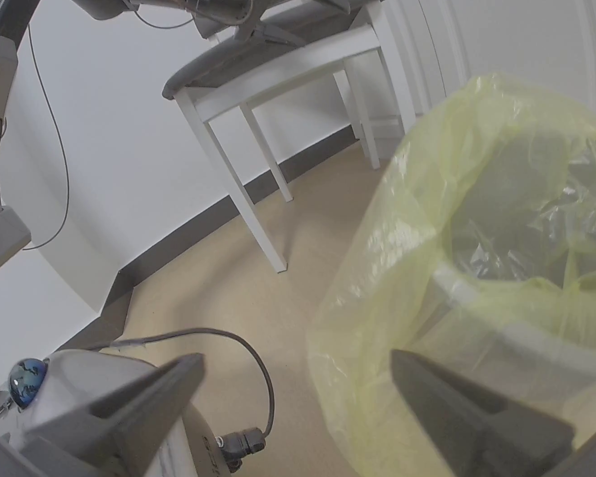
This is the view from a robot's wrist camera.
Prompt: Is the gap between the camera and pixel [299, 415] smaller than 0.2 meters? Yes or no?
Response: No.

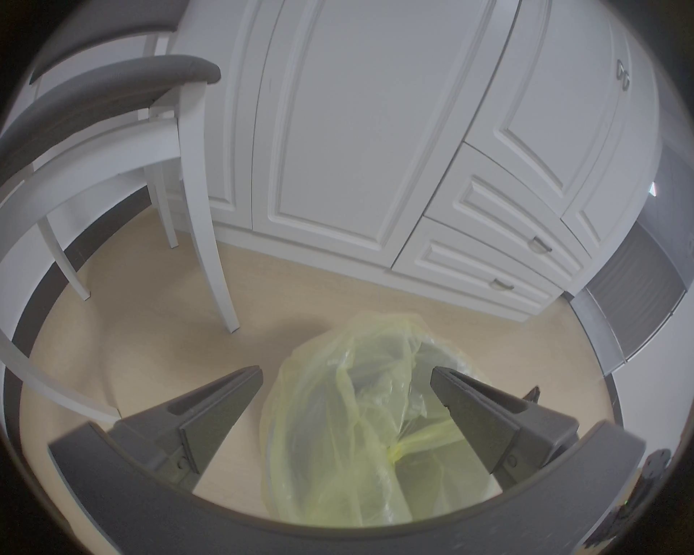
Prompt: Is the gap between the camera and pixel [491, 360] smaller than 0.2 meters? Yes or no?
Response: No.

